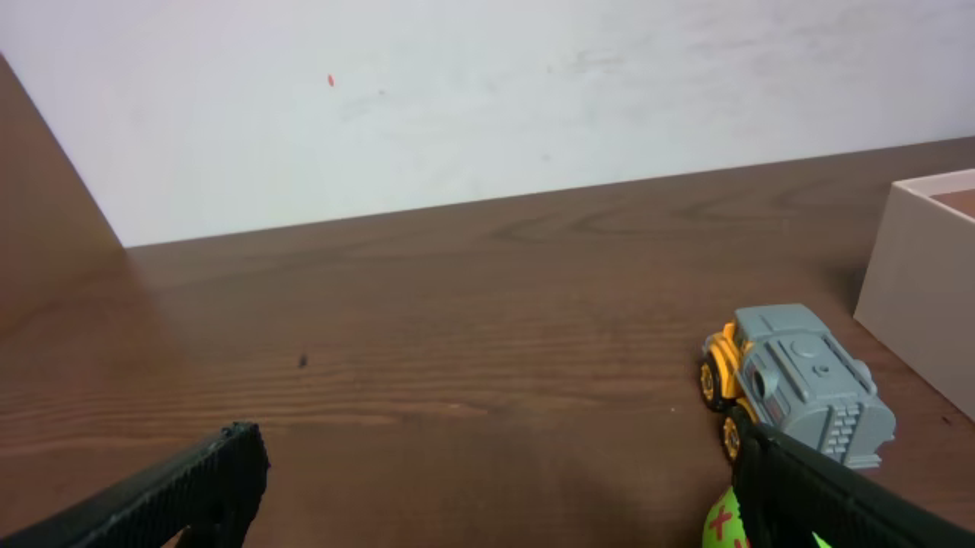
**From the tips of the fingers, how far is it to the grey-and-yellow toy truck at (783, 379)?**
189 mm

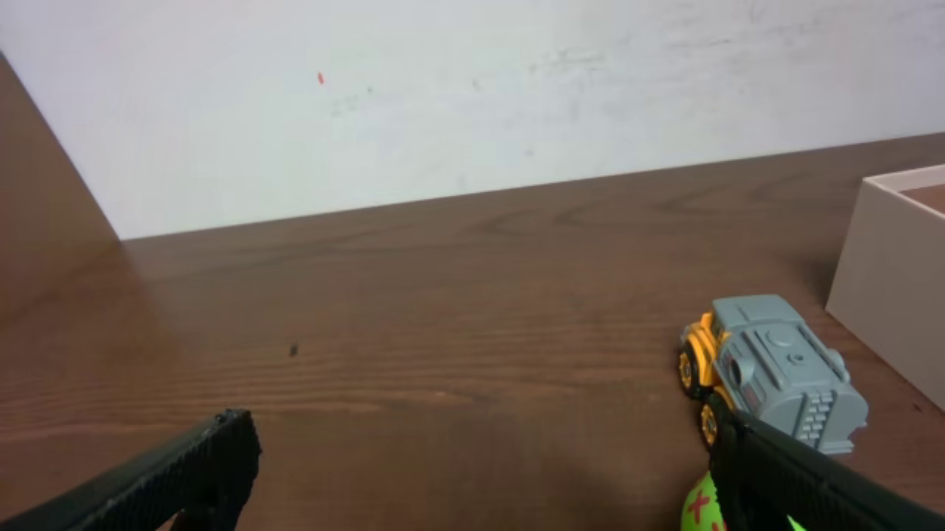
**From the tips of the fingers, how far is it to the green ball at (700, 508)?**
162 mm

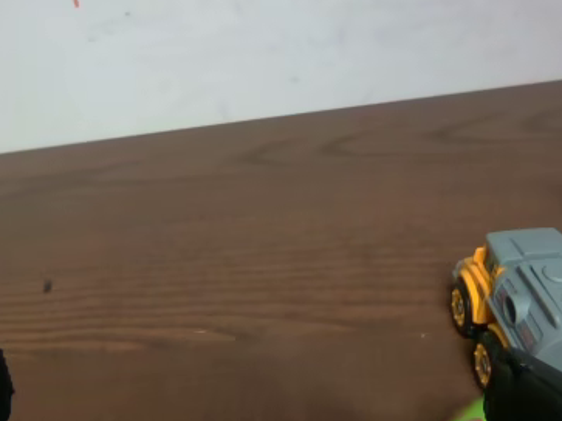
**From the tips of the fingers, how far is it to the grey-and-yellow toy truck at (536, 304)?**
190 mm

